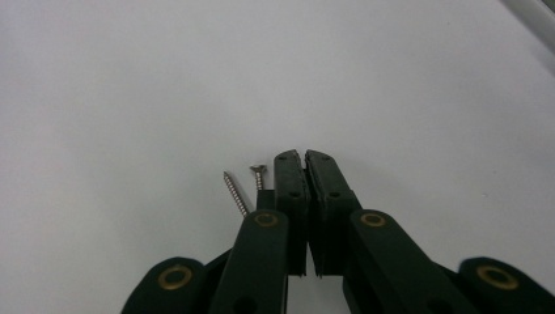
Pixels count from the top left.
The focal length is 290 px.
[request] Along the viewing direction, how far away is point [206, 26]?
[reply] That's 12.8 cm.
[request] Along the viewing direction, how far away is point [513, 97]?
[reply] That's 11.3 cm.
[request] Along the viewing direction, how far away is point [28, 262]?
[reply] That's 11.4 cm.
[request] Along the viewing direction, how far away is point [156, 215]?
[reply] That's 11.5 cm.
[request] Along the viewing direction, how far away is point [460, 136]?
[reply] That's 11.2 cm.
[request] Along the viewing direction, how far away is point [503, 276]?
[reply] That's 5.4 cm.
